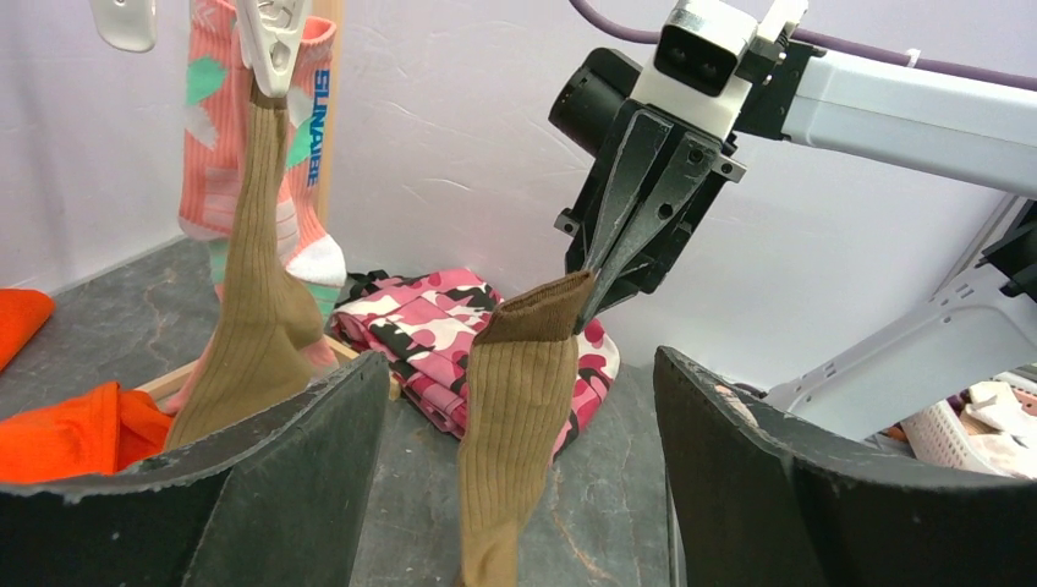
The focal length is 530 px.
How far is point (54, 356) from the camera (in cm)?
50.6
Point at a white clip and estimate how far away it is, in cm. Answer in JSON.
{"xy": [268, 36], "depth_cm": 21.2}
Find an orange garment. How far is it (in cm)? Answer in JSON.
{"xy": [81, 437], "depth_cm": 38.9}
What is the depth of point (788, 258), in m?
0.693
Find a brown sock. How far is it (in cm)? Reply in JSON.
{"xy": [524, 349], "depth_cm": 26.2}
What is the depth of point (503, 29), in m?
0.635
